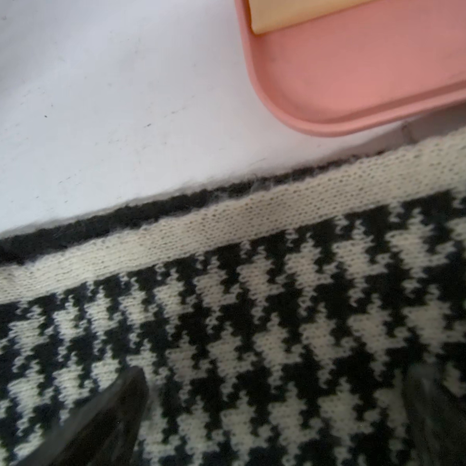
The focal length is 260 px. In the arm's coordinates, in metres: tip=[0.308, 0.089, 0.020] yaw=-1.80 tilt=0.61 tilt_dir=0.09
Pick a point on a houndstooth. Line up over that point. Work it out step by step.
Houndstooth: pixel (301, 321)
Where the gripper would land: (273, 376)
Offset right in the image ≈ 0.010 m
Offset up in the image ≈ 0.019 m
Image right, in the arm's axes = (cos(yaw), sin(yaw)) = (cos(-1.80), sin(-1.80)) = (-0.227, -0.974)
Image up, in the arm's axes = (-sin(yaw), cos(yaw)) = (0.974, -0.227)
Move = offset right × image right + offset up × image up = 0.010 × (-0.227, -0.974) + 0.019 × (0.974, -0.227) = (0.016, -0.014) m
Target = tip + move = (0.308, 0.089) + (0.016, -0.014) = (0.324, 0.075) m
Distance to move = √(0.016² + (-0.014)²) = 0.021 m
Lined up before moving (within 0.02 m)? 0.021 ≥ 0.02, so no
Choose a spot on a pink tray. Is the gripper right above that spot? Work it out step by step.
Pink tray: pixel (341, 78)
Where the gripper would land: (273, 376)
Offset right in the image ≈ 0.027 m
Offset up in the image ≈ 0.110 m
Image right, in the arm's axes = (cos(yaw), sin(yaw)) = (cos(-1.80), sin(-1.80)) = (-0.227, -0.974)
Image up, in the arm's axes = (-sin(yaw), cos(yaw)) = (0.974, -0.227)
Move = offset right × image right + offset up × image up = 0.027 × (-0.227, -0.974) + 0.110 × (0.974, -0.227) = (0.101, -0.051) m
Target = tip + move = (0.308, 0.089) + (0.101, -0.051) = (0.409, 0.038) m
Distance to move = √(0.101² + (-0.051)²) = 0.113 m
Lined up (within 0.02 m)? 0.113 ≥ 0.02, so no
